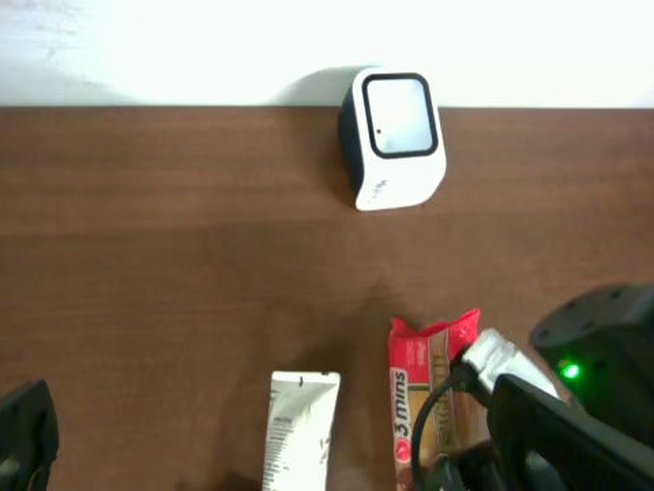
**If the photo is trimmed a little at a time from the top, which of the white barcode scanner or the white tube gets cut off first?**
The white barcode scanner

**From the viewpoint of someone facing the lens, which side is the white tube on when compared to the packet near x=424, y=349, left or right?**
Right

**If you stuck a marker halfway between the white tube and the packet near x=424, y=349, which side of the marker would the packet near x=424, y=349 be on, right or left?**
Right

**Cutting away the image from the top down, is the packet near x=424, y=349 gone before the white barcode scanner?**
No

